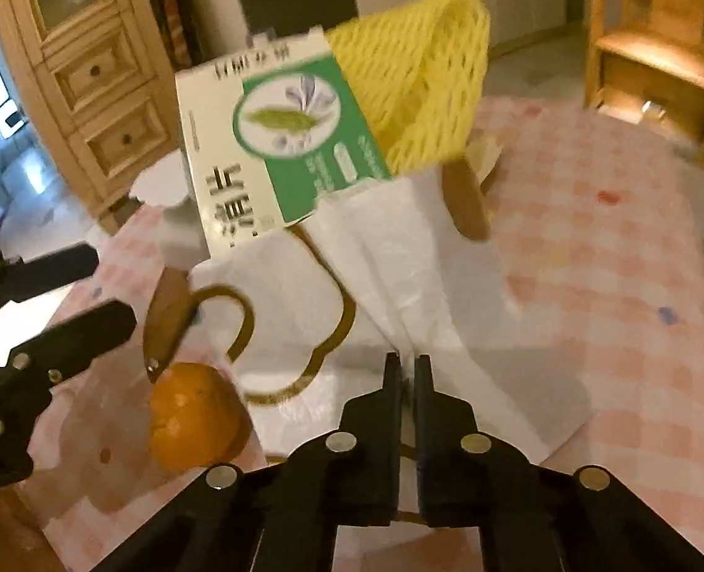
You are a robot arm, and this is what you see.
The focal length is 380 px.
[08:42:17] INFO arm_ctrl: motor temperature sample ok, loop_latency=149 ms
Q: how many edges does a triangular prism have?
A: nine edges
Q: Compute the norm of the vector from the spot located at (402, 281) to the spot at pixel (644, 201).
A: About 19.0 cm, straight-line.
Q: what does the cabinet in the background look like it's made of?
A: it looks like it's made of wood.
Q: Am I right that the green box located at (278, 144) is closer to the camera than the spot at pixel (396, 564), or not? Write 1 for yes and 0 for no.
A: 0
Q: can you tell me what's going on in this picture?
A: a black gripper is at a white sheet with brown markings on a checked tablecloth, with a green and white box, a yellow mesh and an orange fruit nearby.
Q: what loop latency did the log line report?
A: the loop latency was 149 ms.
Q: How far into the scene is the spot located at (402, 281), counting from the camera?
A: Close to 12.1 cm.
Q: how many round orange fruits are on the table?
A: just one
